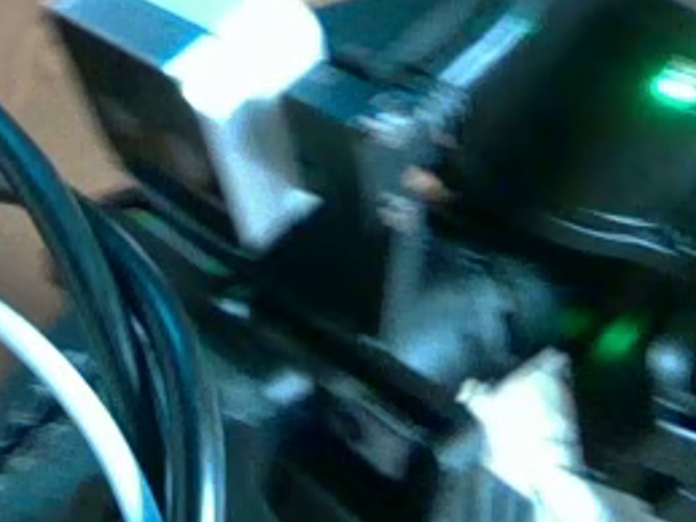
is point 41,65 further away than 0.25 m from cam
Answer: Yes.
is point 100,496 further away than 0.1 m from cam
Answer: No.
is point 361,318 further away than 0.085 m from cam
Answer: Yes.
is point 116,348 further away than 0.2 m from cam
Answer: No.
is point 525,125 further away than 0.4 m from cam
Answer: No.
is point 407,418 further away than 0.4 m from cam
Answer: No.
